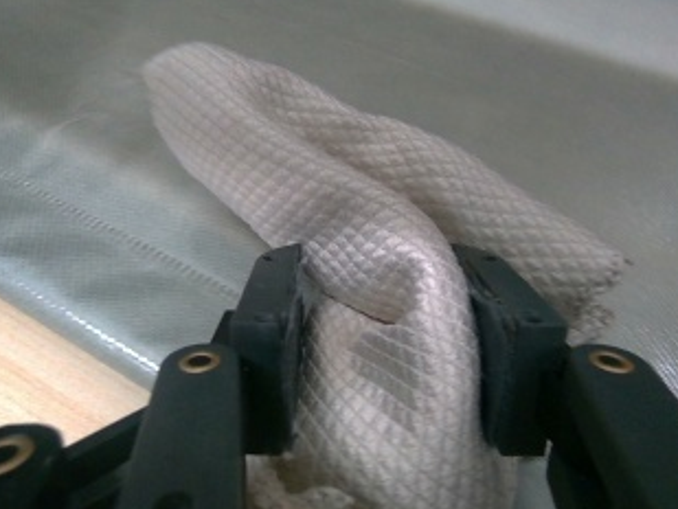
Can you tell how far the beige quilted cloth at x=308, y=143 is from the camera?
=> 11.6 cm.
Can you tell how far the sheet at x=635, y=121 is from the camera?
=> 16.7 cm.
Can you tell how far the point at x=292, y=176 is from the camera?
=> 10.3 cm.
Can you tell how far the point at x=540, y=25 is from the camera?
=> 20.1 cm.
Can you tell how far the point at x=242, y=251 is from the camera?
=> 12.0 cm.
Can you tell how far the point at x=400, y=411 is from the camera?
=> 7.8 cm.
